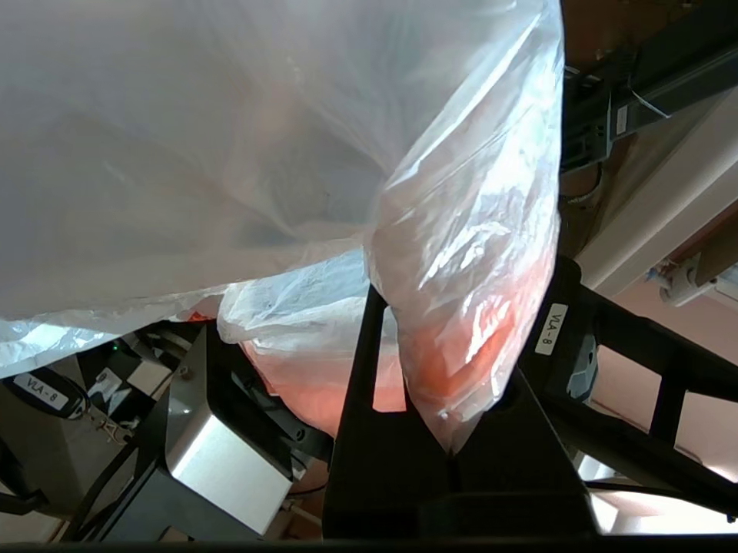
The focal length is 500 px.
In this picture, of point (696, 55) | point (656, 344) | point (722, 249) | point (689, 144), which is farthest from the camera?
point (722, 249)

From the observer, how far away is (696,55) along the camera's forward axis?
427 millimetres

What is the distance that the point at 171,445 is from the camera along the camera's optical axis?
36.3cm

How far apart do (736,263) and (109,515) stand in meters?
1.150

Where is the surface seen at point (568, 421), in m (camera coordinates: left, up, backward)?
(-0.117, -0.085, -0.289)

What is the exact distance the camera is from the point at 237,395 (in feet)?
1.369

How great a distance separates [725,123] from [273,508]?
0.648 metres

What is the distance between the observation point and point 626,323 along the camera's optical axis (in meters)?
0.326

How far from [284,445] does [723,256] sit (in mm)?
989

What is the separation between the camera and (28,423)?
0.450 metres

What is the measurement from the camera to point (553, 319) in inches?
12.24

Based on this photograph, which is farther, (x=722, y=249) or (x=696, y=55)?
(x=722, y=249)

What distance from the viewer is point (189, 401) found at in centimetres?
39.2

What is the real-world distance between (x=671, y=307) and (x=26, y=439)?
4.083ft

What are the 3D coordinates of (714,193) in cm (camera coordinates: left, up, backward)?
(-45.2, 10.8, -64.4)

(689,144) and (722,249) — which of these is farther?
(722,249)

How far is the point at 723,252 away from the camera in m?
1.010

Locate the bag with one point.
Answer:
(463, 253)
